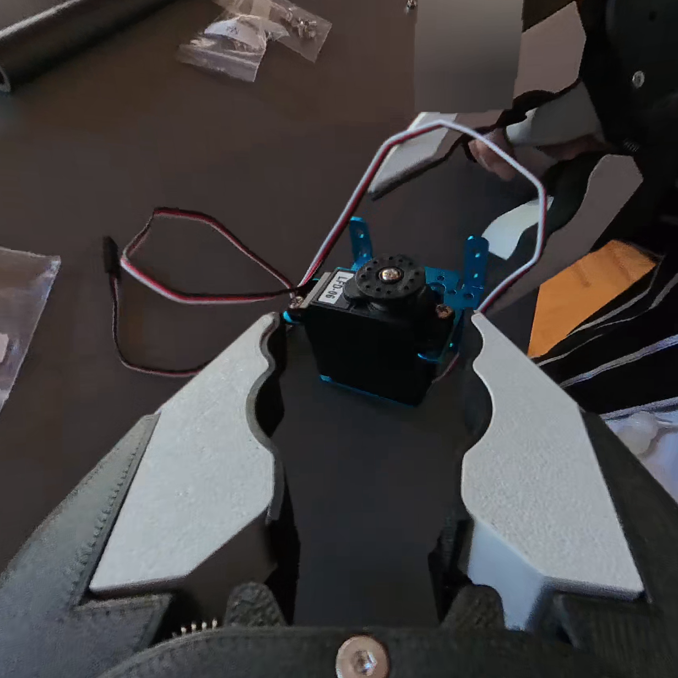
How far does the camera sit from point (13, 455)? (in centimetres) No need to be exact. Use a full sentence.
Looking through the camera, point (13, 455) is about 13 cm away.
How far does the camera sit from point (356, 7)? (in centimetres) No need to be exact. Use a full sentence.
Looking through the camera, point (356, 7) is about 32 cm away.
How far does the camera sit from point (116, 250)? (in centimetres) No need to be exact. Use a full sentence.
Looking through the camera, point (116, 250) is about 17 cm away.
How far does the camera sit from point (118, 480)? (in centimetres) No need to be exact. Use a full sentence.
Looking through the camera, point (118, 480) is about 8 cm away.
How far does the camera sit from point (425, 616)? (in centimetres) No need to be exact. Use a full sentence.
Looking through the camera, point (425, 616) is about 14 cm away.
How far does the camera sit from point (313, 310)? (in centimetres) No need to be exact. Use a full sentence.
Looking through the camera, point (313, 310) is about 14 cm away.
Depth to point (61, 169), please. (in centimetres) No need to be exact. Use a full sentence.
The distance from the camera to point (61, 169) comes out to 19 cm.
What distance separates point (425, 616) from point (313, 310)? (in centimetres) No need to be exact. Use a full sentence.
Point (425, 616) and point (313, 310) sit about 11 cm from each other.
